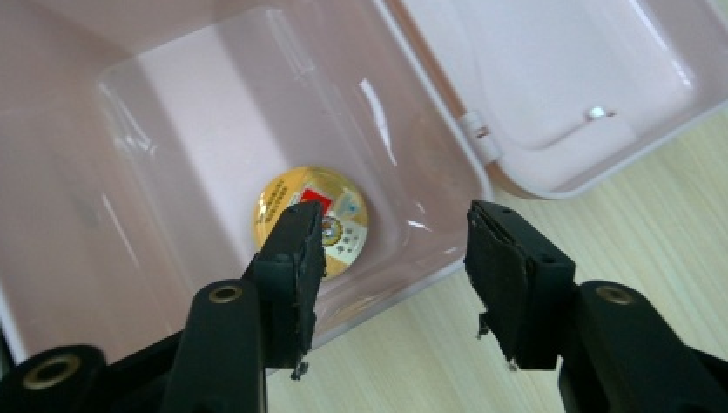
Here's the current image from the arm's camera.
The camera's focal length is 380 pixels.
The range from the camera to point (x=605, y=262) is 0.266 metres.
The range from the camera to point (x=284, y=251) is 0.075 metres.
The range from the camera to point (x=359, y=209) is 0.230 metres.
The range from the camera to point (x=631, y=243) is 0.270 metres.
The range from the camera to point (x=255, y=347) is 0.056 metres.
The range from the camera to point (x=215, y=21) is 0.264 metres.
